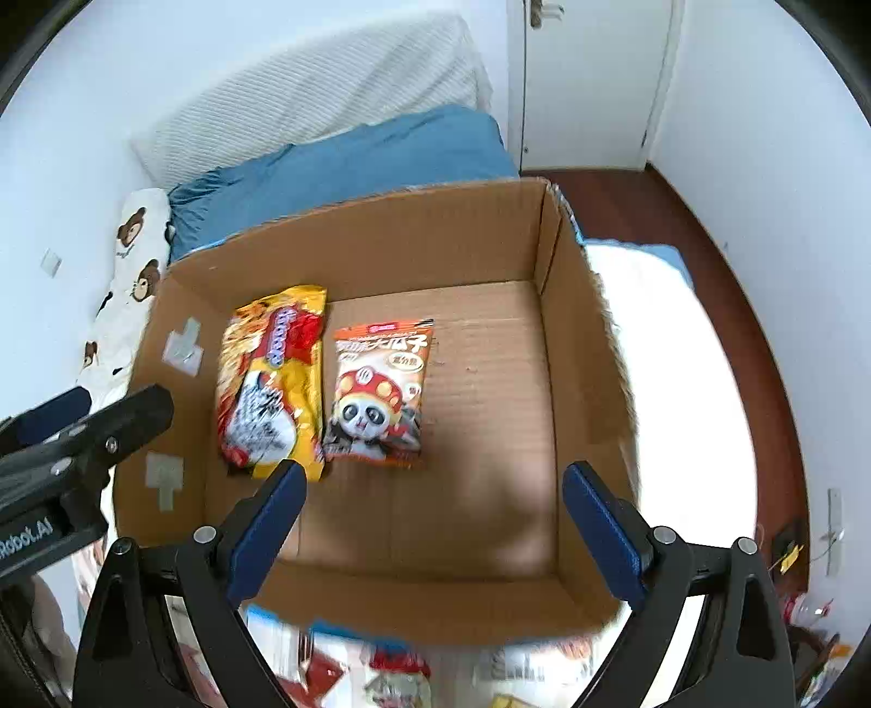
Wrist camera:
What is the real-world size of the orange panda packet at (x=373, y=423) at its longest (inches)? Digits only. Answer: 4.1
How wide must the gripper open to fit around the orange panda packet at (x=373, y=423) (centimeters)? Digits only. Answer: 6.2
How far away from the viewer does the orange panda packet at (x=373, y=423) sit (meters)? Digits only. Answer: 0.231
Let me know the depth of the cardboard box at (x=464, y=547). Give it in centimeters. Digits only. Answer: 21.1
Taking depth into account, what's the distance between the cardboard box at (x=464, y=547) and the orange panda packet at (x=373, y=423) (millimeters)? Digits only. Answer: 108
